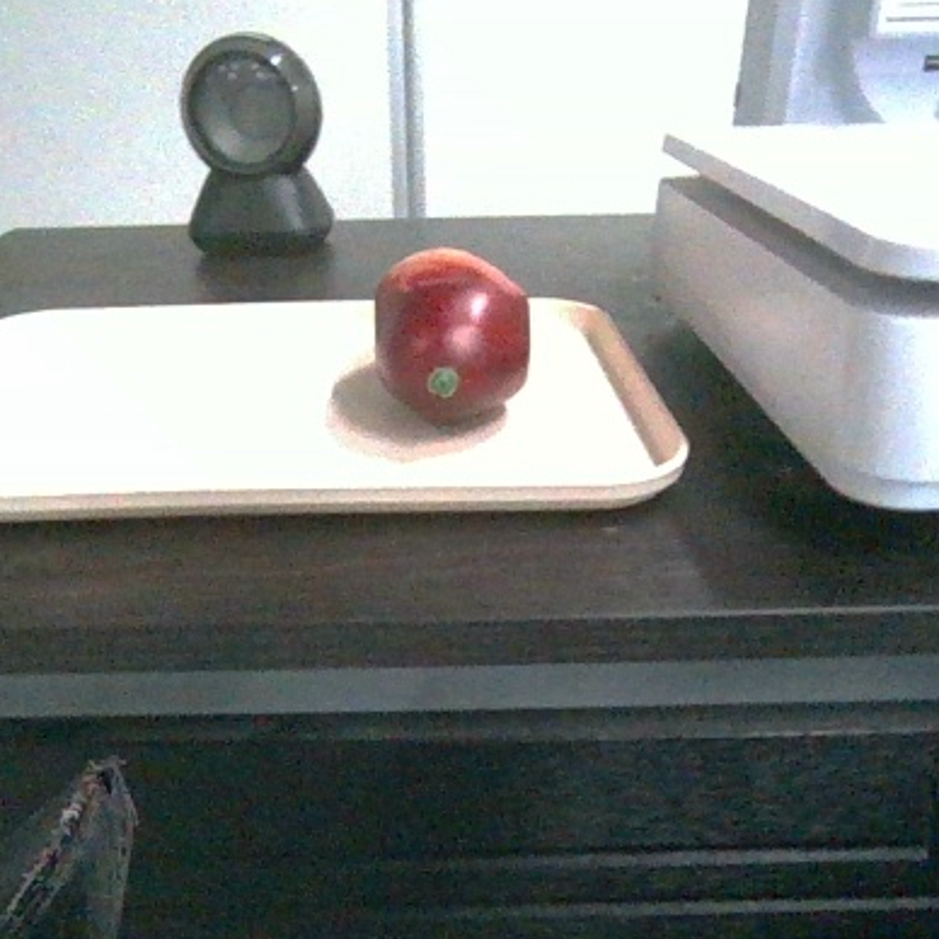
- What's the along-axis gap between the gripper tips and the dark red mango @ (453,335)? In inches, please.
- About 10.8 inches.
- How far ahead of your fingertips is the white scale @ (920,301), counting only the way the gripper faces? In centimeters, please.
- Still 18.5 centimeters.
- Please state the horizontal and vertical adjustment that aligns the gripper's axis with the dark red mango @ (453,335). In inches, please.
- Shift 0.1 inches to the left and 1.2 inches down.
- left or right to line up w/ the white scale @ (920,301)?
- Right!
